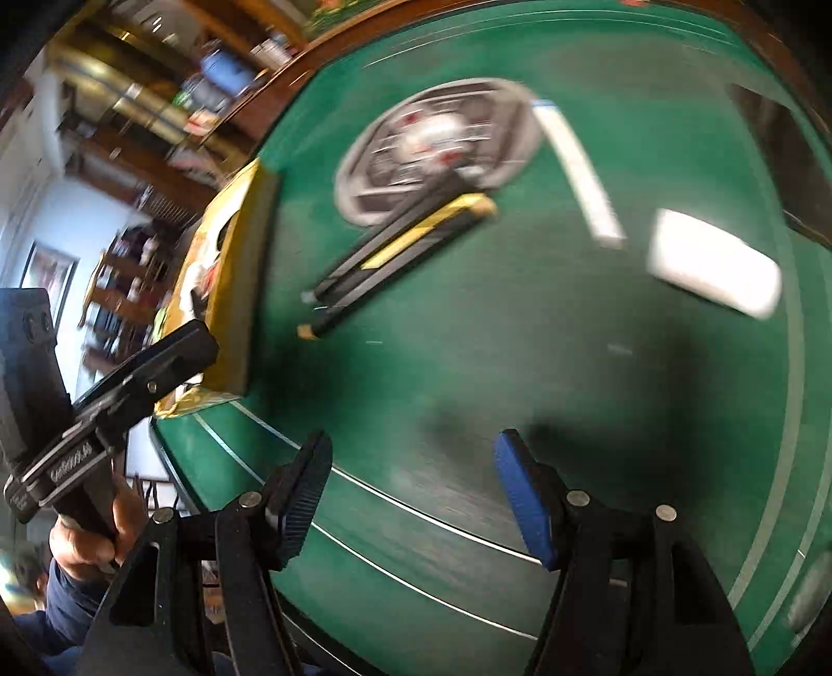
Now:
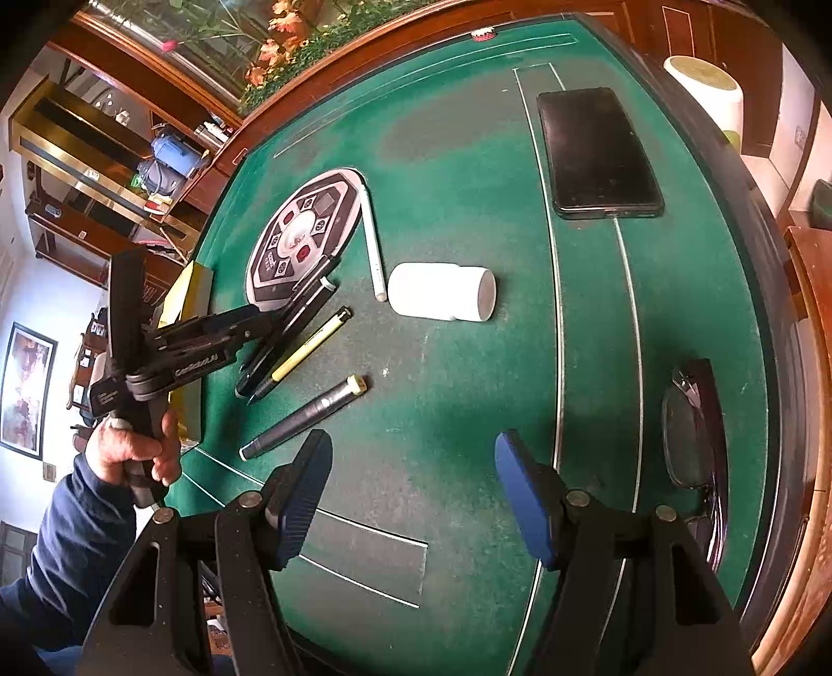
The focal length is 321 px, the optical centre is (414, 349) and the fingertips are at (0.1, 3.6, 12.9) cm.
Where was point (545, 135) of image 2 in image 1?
[750, 128]
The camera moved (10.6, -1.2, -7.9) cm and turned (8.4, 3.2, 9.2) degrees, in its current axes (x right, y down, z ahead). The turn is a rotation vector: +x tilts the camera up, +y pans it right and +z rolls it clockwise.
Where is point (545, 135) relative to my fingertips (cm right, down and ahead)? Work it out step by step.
In image 1: (750, 128)
Lens distortion: too large to triangulate
Estimated depth ≈ 19.7 cm
Right of the camera ≈ 10.4 cm
Down from the camera ≈ -17.1 cm
From the fingertips = (right, down, depth) - fingertips = (10.4, -17.1, 19.7) - (0.1, 3.6, 12.9) = (10.3, -20.7, 6.8) cm
Would closing now pinch that exact spot? no
